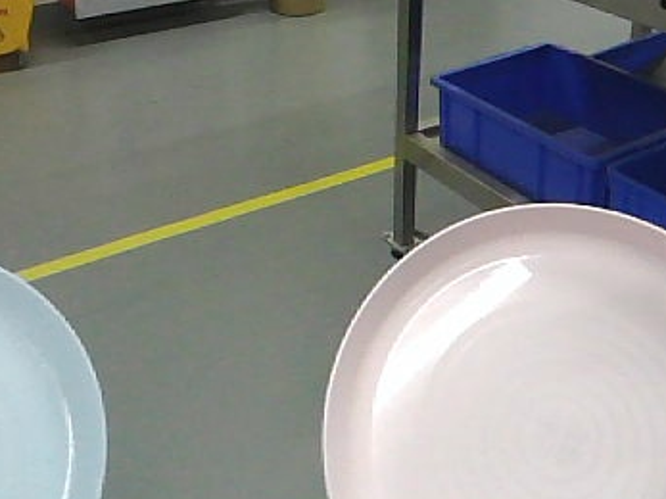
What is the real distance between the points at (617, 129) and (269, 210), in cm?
98.5
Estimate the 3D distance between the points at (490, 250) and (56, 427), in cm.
20.4
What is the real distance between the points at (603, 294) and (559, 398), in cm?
4.7
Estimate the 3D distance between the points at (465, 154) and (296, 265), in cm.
58.3
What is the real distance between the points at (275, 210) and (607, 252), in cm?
221.9
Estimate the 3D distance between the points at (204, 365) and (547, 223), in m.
1.724
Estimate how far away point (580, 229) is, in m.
0.400
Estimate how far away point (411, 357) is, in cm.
40.0
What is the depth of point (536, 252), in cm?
40.7
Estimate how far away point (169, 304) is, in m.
2.190
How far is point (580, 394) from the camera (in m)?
0.382
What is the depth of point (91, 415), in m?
0.413
